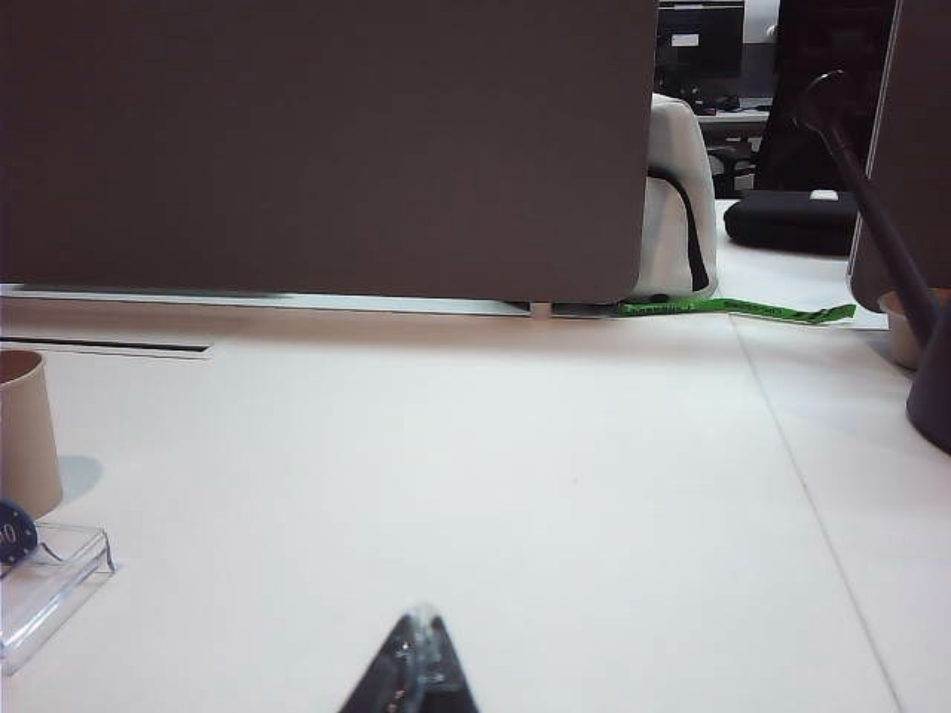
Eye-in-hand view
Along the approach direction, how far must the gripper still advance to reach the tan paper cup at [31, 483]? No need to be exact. 25 centimetres ahead.
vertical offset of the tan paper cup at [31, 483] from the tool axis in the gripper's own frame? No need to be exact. Move 21 centimetres down.
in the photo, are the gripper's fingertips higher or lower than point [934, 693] The gripper's fingertips are higher in the photo.
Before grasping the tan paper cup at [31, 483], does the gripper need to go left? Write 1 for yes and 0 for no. 1
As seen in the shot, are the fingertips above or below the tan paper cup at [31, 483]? In the shot, the fingertips are below the tan paper cup at [31, 483].
